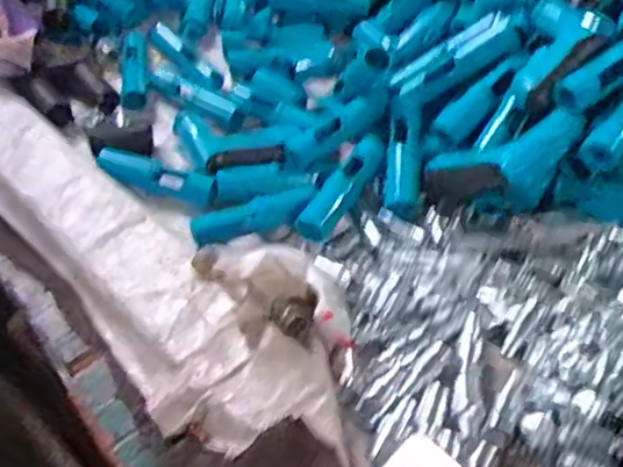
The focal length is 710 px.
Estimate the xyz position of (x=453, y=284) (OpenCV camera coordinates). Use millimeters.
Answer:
(116, 39, 598)

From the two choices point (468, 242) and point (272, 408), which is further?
point (468, 242)

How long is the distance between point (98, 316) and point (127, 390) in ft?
0.23

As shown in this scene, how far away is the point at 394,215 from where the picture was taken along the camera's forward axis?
25.30 inches

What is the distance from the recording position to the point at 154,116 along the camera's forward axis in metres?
0.74

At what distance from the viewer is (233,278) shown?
50.4cm

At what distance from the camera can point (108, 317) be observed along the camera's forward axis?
56.4 centimetres

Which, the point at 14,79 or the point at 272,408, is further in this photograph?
the point at 14,79

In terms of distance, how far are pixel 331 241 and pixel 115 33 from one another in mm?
409

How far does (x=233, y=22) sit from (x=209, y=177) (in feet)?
0.87

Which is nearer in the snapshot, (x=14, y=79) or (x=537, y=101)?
(x=537, y=101)

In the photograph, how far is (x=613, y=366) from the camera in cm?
52.2

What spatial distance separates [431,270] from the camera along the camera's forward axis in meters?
0.61

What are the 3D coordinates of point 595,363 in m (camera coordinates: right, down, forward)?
(0.200, 0.089, 0.527)

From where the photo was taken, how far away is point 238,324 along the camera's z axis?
1.771 feet

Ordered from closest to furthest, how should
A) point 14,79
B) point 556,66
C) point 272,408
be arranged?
point 272,408, point 556,66, point 14,79

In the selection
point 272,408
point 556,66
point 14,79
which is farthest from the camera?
point 14,79

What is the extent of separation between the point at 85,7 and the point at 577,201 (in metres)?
0.60

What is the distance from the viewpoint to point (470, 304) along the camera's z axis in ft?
1.92

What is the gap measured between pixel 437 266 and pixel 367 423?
15.2 cm

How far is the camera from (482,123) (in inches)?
25.67

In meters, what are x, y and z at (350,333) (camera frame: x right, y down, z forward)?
(0.029, 0.077, 0.571)

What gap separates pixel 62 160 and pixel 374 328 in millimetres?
334
